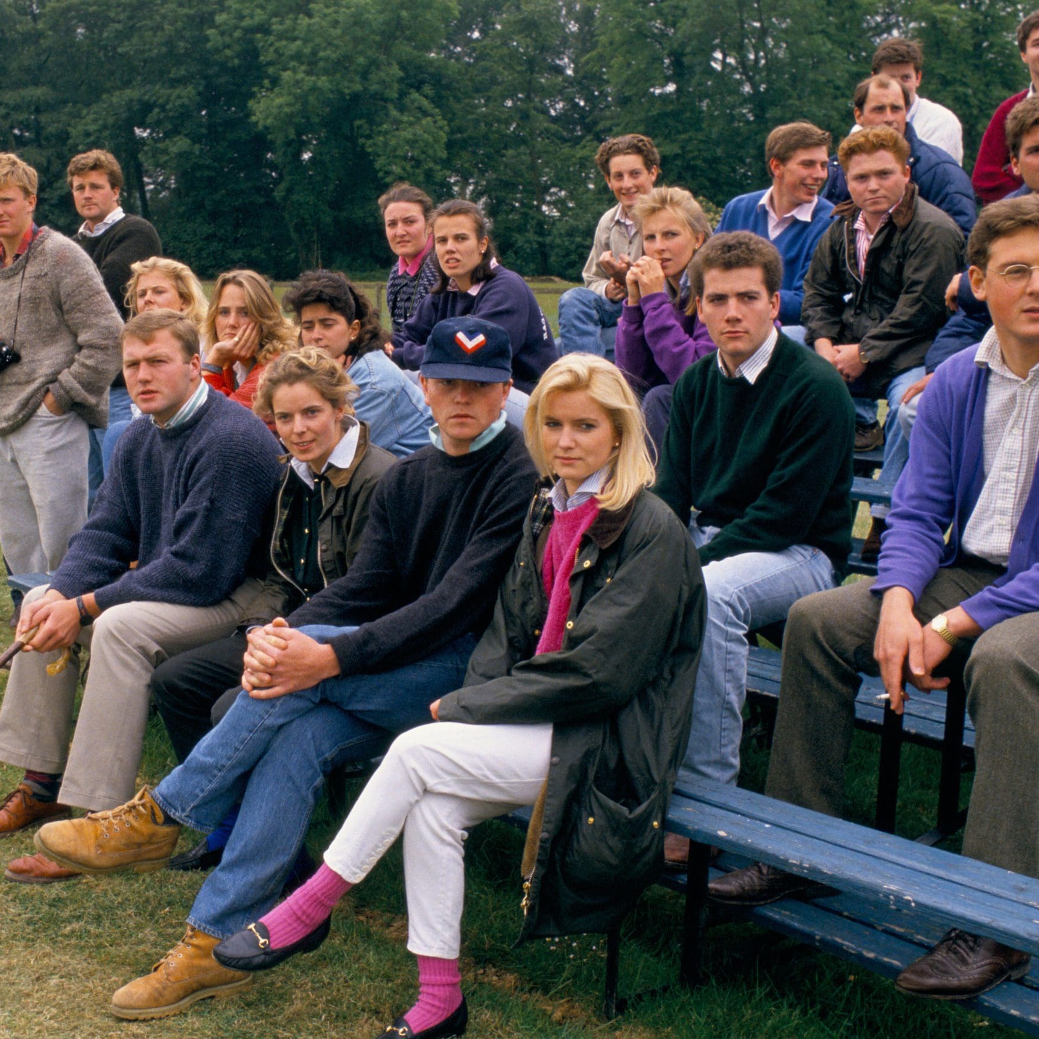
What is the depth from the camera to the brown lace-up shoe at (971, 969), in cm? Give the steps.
Edge pixels: (895, 983), (1030, 955)
Actual size parallel to the image plane ~ 28.1 cm
Size in pixels = sqrt((1030 - 895)**2 + (983 - 955)**2) = 138 px
Focal length ~ 1400 px
Depth = focal length * actual size / size in pixels = 1400 * 28.1 / 138 = 285.1 cm
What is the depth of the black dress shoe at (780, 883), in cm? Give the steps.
Edge pixels: (709, 897), (820, 883)
Actual size parallel to the image plane ~ 27.3 cm
Size in pixels = sqrt((820 - 709)**2 + (897 - 883)**2) = 112 px
Depth = focal length * actual size / size in pixels = 1400 * 27.3 / 112 = 341.2 cm
